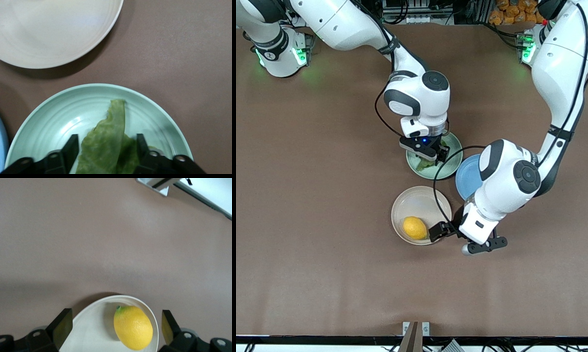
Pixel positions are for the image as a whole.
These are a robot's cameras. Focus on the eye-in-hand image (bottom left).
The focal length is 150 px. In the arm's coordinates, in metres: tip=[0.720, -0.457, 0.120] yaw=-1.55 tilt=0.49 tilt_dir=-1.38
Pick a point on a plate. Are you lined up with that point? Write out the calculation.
Plate: at (90, 328)
Going straight down, the gripper lands at: (89, 294)
Offset right in the image ≈ -0.001 m
Offset up in the image ≈ -0.060 m
Image right, in the arm's axes = (cos(yaw), sin(yaw)) = (cos(-1.55), sin(-1.55)) = (0.021, -1.000)
Image up, in the arm's axes = (-sin(yaw), cos(yaw)) = (1.000, 0.021)
Move = offset right * image right + offset up * image up = -0.001 * (0.021, -1.000) + (-0.060) * (1.000, 0.021) = (-0.060, 0.000) m
Goal = tip + move = (0.720, -0.457) + (-0.060, 0.000) = (0.660, -0.457) m
Length of the move = sqrt((-0.060)^2 + 0.000^2) = 0.060 m
Lined up (within 0.02 m)? 0.060 >= 0.02, so no
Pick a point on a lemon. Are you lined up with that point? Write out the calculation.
Lemon: at (133, 327)
Going straight down, the gripper lands at: (89, 294)
Offset right in the image ≈ 0.053 m
Offset up in the image ≈ -0.047 m
Image right, in the arm's axes = (cos(yaw), sin(yaw)) = (cos(-1.55), sin(-1.55)) = (0.021, -1.000)
Image up, in the arm's axes = (-sin(yaw), cos(yaw)) = (1.000, 0.021)
Move = offset right * image right + offset up * image up = 0.053 * (0.021, -1.000) + (-0.047) * (1.000, 0.021) = (-0.046, -0.054) m
Goal = tip + move = (0.720, -0.457) + (-0.046, -0.054) = (0.674, -0.511) m
Length of the move = sqrt((-0.046)^2 + (-0.054)^2) = 0.071 m
Lined up (within 0.02 m)? 0.071 >= 0.02, so no
